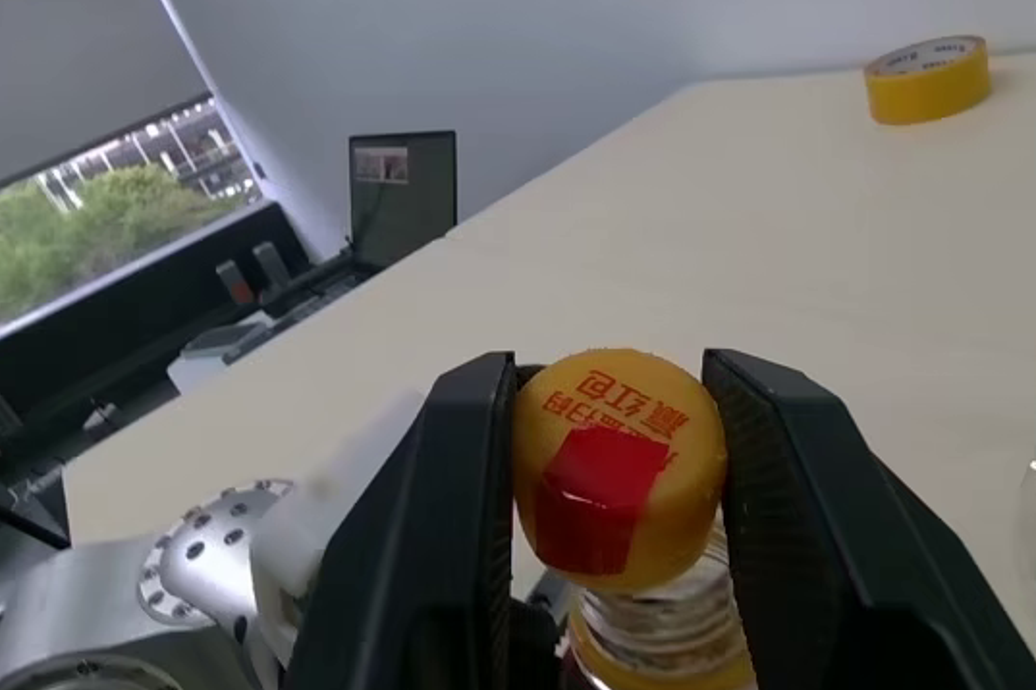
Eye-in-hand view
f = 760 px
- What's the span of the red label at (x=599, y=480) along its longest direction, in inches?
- 0.7 in
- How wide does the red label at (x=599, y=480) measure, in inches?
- 0.4 in
